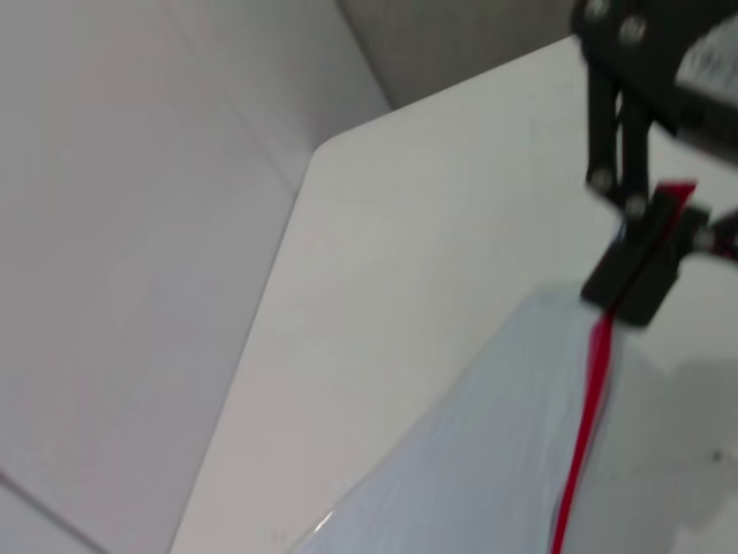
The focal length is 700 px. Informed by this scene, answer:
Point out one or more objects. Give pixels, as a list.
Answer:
- red zipper [582,444]

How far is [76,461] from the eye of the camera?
367 millimetres

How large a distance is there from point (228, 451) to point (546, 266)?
0.219m

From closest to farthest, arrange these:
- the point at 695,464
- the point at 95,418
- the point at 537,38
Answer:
the point at 695,464
the point at 95,418
the point at 537,38

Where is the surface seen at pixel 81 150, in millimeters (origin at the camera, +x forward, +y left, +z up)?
(407, 161, 74)

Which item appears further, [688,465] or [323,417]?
[323,417]

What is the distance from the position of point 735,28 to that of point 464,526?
0.281 meters

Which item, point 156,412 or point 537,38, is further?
point 537,38

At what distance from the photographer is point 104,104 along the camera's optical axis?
428 millimetres

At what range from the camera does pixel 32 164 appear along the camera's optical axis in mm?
378

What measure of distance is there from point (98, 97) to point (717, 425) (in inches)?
14.57

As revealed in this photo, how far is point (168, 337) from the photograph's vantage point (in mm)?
439

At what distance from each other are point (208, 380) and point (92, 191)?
14.0 centimetres

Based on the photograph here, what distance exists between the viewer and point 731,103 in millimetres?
86

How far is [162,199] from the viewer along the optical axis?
0.457 m

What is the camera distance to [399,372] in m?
0.389

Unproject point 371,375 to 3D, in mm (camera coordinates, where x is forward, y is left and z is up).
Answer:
(399, -6, -55)

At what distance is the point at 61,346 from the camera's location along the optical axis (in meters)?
0.372
